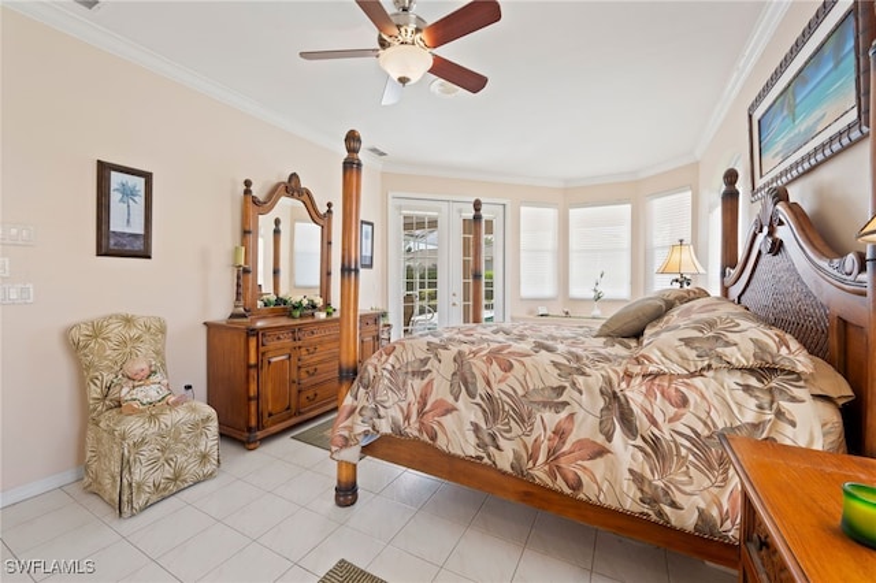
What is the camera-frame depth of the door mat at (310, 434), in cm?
295.7
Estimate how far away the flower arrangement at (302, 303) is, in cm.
348.8
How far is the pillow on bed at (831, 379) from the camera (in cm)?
118.5
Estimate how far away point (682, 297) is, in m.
2.297
